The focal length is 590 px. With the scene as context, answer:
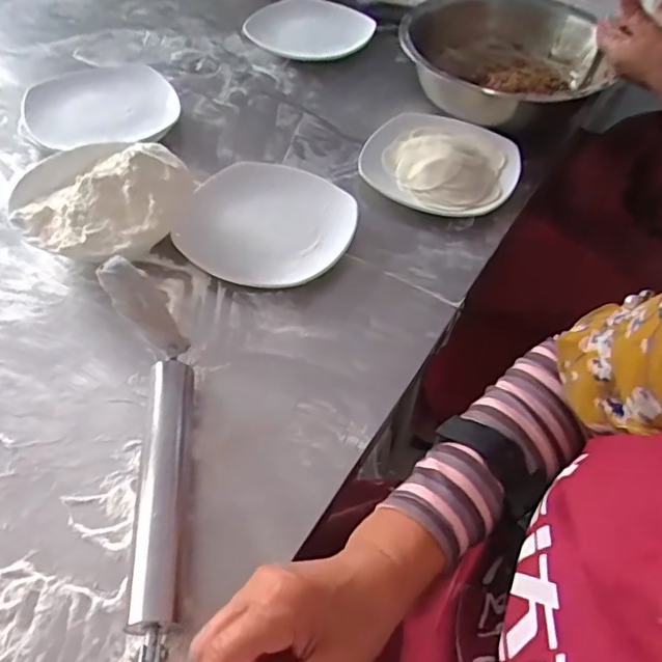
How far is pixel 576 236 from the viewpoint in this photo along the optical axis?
30.98 inches

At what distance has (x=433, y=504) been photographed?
370mm

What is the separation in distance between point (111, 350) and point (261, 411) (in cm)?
15.7

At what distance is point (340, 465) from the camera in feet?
1.591

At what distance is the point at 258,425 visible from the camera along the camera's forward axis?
19.58 inches

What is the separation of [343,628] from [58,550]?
23.6 centimetres

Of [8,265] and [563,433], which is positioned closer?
[563,433]

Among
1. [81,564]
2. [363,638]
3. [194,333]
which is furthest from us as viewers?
[194,333]

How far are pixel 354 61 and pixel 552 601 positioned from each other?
0.820 metres

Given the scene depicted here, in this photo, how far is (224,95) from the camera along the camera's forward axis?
828 mm

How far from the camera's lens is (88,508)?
0.449m

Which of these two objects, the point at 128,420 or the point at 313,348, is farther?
the point at 313,348

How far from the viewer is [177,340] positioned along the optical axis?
0.508 meters

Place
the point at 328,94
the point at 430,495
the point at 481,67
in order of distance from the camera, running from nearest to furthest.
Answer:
the point at 430,495 < the point at 328,94 < the point at 481,67

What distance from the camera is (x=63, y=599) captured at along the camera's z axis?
41.0 cm

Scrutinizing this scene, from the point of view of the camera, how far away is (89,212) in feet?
1.842

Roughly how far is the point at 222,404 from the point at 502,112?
510mm

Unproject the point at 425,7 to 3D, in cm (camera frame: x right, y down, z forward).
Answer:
(13.9, -47.2, 86.6)

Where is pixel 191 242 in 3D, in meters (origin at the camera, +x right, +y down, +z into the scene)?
(-0.138, -0.088, 0.587)

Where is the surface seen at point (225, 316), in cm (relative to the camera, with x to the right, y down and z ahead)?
(-10.2, -1.4, 57.2)

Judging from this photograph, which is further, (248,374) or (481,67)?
(481,67)

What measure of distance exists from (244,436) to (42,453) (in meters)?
0.161

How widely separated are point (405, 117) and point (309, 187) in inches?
7.95
